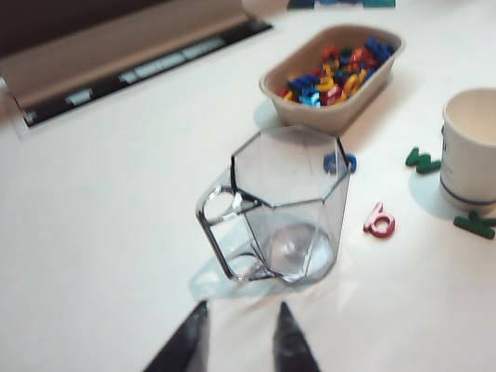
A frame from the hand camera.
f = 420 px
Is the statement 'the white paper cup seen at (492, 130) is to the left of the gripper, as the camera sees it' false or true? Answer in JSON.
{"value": "false"}
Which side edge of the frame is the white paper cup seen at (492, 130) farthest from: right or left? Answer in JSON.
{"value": "left"}
